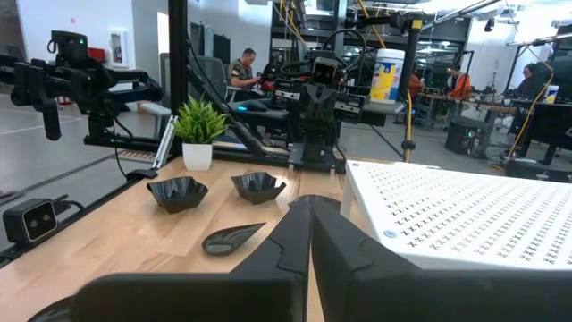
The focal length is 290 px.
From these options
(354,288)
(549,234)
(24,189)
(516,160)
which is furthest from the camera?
(516,160)

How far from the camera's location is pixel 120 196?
1.720 feet

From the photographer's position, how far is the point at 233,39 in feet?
16.14

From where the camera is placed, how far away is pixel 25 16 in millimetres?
3414

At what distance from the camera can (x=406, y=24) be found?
4.184ft

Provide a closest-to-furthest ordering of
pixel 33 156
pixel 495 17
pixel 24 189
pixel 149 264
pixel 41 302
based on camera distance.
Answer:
pixel 41 302 → pixel 149 264 → pixel 24 189 → pixel 33 156 → pixel 495 17

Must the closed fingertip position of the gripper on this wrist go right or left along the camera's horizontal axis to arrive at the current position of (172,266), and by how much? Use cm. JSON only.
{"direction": "left", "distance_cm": 14.9}

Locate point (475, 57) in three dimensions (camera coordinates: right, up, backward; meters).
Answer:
(3.275, 1.790, -4.890)

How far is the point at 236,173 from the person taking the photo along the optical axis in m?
0.69

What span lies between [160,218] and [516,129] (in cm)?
493.5

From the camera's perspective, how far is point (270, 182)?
0.58 metres

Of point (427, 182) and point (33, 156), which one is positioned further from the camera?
point (33, 156)

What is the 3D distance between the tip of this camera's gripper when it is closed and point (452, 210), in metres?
0.22

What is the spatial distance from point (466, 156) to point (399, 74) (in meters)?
3.94

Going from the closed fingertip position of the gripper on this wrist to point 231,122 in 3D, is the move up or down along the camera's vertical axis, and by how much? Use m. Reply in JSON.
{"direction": "up", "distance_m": 0.119}

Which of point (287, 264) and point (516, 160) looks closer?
point (287, 264)

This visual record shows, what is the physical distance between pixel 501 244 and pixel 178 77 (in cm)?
70.8

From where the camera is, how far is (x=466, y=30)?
4.88m

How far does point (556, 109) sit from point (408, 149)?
3605 mm

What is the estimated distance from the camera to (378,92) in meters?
1.18

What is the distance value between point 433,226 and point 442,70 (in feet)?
19.28

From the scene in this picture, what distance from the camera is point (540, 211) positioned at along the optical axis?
0.931 ft

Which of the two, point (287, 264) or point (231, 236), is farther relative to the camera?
point (231, 236)

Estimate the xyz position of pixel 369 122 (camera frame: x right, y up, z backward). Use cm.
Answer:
(31.1, 14.4, -104.5)

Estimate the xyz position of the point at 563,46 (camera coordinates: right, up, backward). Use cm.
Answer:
(379.8, 158.4, -391.4)

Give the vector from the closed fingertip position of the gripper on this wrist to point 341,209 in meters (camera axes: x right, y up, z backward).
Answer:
(0.078, -0.052, -0.330)

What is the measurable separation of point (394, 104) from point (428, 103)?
16.498 feet
